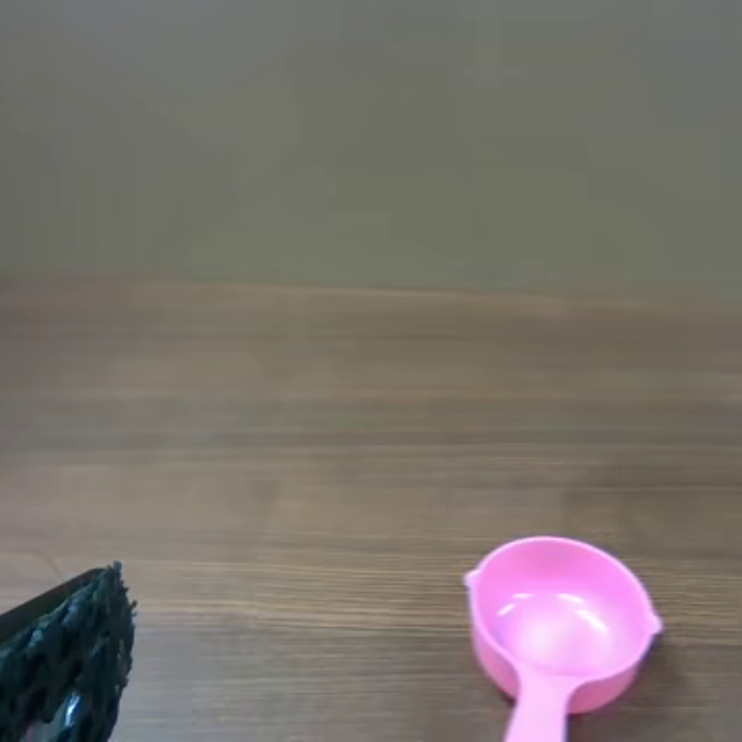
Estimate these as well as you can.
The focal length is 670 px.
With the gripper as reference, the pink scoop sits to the right.
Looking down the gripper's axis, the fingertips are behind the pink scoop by 5.6 inches.
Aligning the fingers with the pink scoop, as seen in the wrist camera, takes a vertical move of 6.1 inches down.
